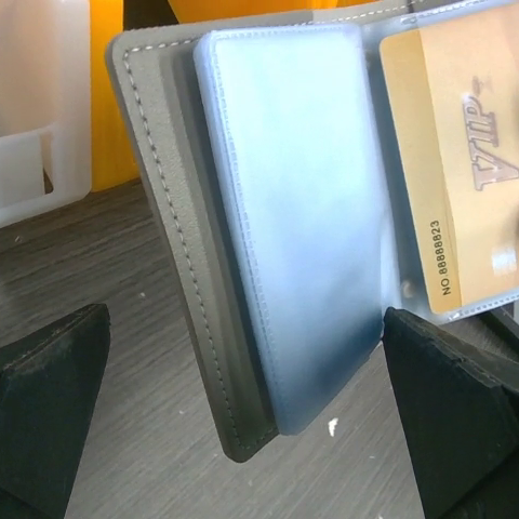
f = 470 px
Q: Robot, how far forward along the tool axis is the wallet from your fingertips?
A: 0.009 m
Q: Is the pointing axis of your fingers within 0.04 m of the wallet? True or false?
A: False
